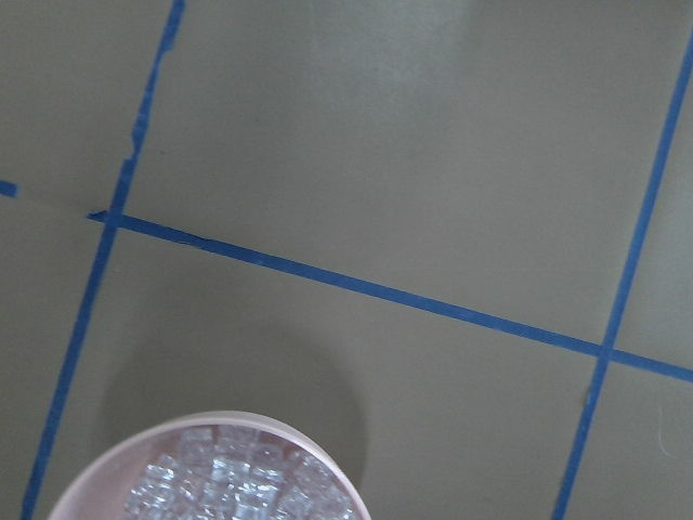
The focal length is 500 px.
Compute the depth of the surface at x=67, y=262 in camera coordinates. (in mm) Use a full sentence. The surface at x=67, y=262 is at a depth of 375 mm.
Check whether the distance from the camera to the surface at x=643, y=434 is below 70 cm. yes
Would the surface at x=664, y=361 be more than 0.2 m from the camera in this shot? yes
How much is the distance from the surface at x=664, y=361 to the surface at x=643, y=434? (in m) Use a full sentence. From the surface at x=664, y=361 to the surface at x=643, y=434 it is 0.064 m.
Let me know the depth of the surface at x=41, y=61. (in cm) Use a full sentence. From where the picture was taken, the surface at x=41, y=61 is about 37.0 cm away.
